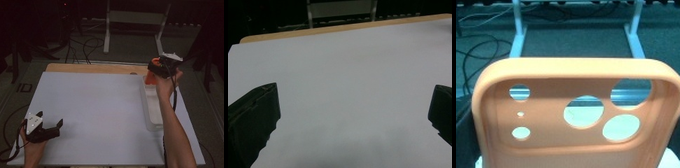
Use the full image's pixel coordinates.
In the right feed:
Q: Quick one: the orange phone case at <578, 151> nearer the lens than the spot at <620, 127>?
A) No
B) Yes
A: B
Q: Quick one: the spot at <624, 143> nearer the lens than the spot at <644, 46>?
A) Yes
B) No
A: A
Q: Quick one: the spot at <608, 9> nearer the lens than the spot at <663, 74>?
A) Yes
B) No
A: B
